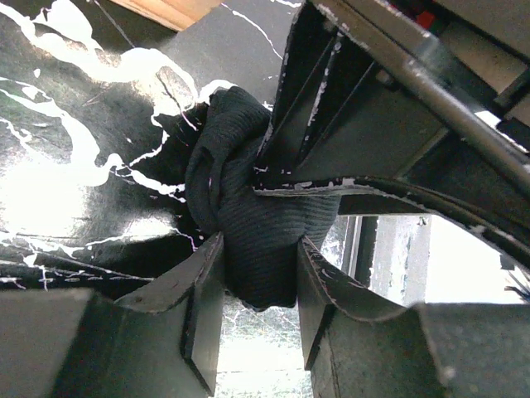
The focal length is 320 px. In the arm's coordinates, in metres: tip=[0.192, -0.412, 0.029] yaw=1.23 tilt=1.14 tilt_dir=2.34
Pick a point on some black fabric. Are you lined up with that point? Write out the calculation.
Black fabric: at (262, 227)
Spot straight below the gripper: (262, 243)
Error right in the picture: about -0.012 m
Error up in the picture: about 0.007 m
Picture right, in the arm's axes = (cos(yaw), sin(yaw)) = (cos(1.23), sin(1.23)) = (0.334, 0.942)
Picture up, in the arm's axes = (-sin(yaw), cos(yaw)) = (-0.942, 0.334)
Move = error right * picture right + error up * picture up = -0.012 * (0.334, 0.942) + 0.007 * (-0.942, 0.334) = (-0.011, -0.009) m
New position = tip + move = (0.192, -0.412) + (-0.011, -0.009) = (0.181, -0.421) m
Length of the move = sqrt((-0.011)^2 + (-0.009)^2) = 0.014 m
Lined up (within 0.02 m)? 0.014 < 0.02, so yes
